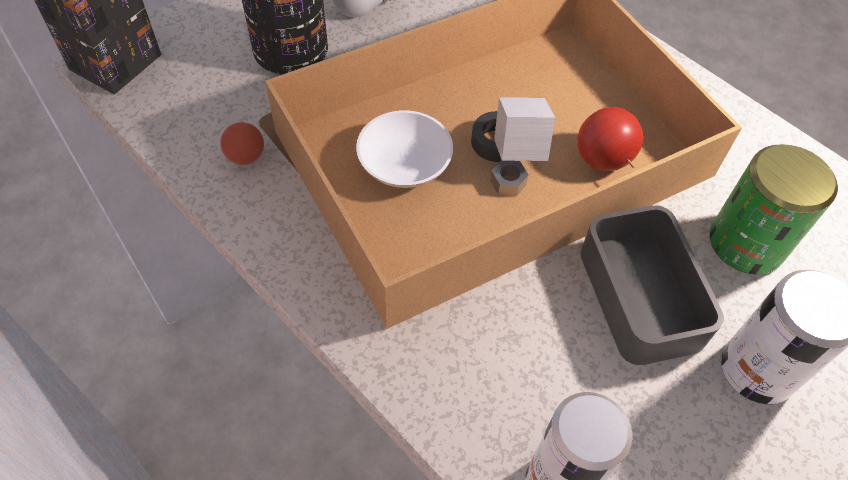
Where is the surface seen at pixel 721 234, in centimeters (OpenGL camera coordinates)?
(27.9, 0.5, -71.1)

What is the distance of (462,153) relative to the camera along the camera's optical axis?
0.787m

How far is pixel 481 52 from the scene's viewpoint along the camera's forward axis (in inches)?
33.80

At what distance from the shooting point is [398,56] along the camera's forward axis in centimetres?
79.7

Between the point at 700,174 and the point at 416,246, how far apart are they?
0.296 meters

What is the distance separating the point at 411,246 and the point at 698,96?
1.058ft

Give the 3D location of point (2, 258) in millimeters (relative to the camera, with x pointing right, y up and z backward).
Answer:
(-913, -40, -1642)

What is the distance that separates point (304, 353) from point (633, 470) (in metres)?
1.014

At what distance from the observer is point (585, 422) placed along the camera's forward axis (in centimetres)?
49.8

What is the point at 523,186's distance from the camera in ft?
2.494

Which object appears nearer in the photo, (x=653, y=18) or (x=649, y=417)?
(x=649, y=417)

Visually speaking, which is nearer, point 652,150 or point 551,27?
point 652,150

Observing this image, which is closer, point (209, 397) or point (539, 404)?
point (539, 404)

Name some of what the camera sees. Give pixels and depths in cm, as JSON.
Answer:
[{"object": "block", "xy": [524, 129], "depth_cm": 71.8}]

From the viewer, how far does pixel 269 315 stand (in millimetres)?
1585

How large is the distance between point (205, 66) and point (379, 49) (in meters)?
0.213

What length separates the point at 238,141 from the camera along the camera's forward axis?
74.2cm

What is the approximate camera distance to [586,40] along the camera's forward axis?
0.885m
